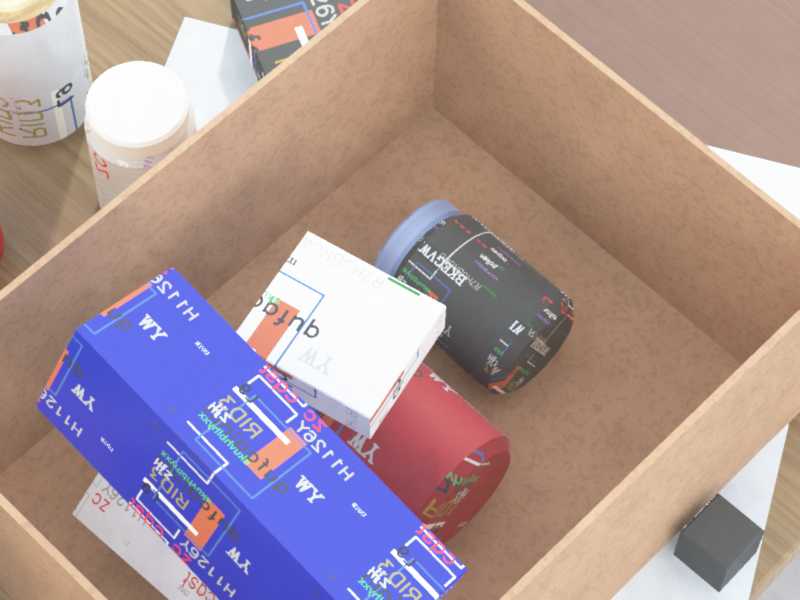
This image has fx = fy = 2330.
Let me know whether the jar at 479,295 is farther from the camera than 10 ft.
no
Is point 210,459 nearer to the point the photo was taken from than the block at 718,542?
yes
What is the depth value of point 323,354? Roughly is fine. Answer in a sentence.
Point 323,354 sits about 4 ft away.
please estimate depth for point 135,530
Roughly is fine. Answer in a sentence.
Its depth is about 4 ft.
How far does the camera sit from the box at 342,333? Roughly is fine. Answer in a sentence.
The camera is 4 ft from the box at 342,333.
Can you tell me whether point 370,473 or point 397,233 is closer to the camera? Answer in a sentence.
It looks like point 370,473 is nearer.
